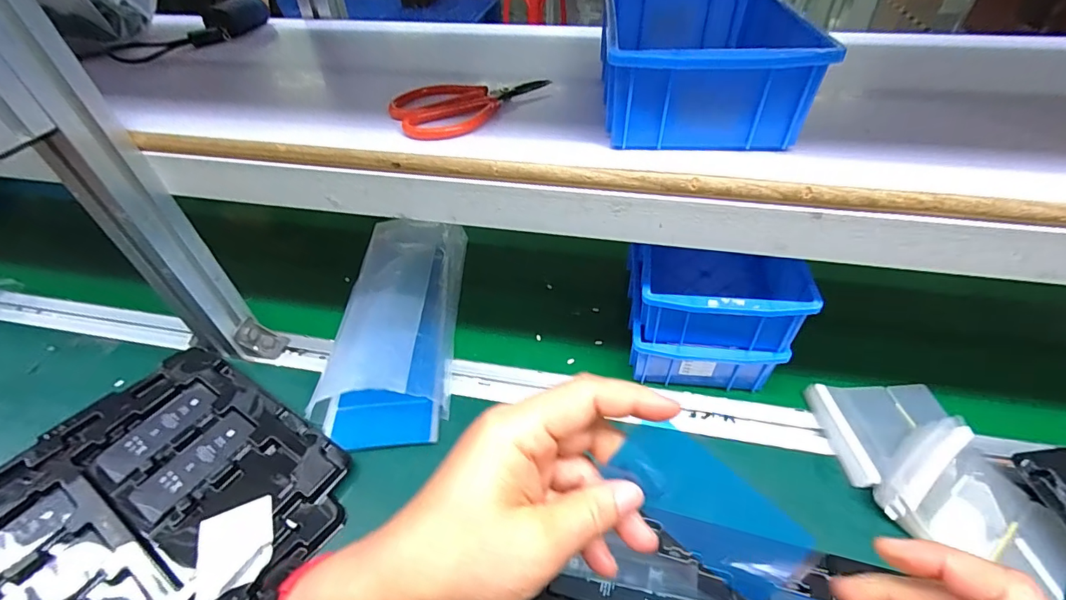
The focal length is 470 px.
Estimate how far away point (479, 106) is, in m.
0.356
